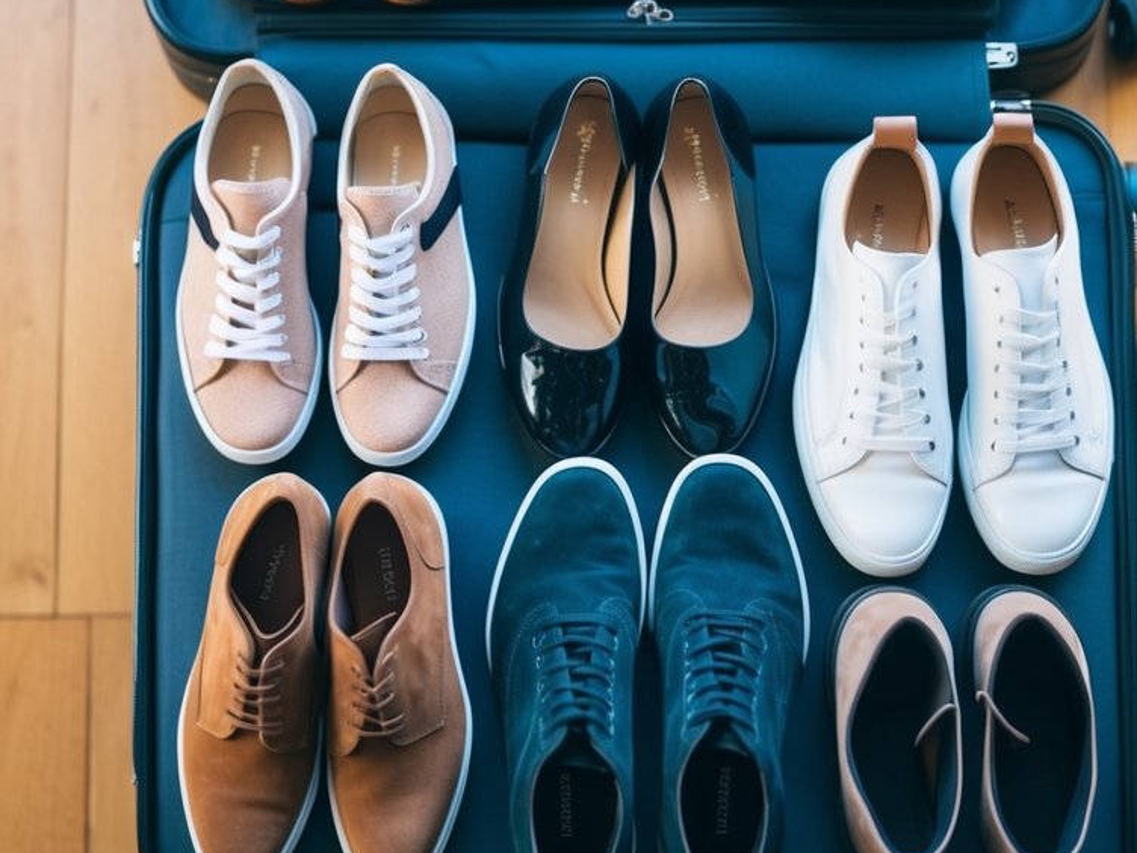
1. Along whichever side is longest, how long is the white sneaker at <1028, 357>? Use a full sentence.
Tip to tip, the white sneaker at <1028, 357> measures about 28 centimeters.
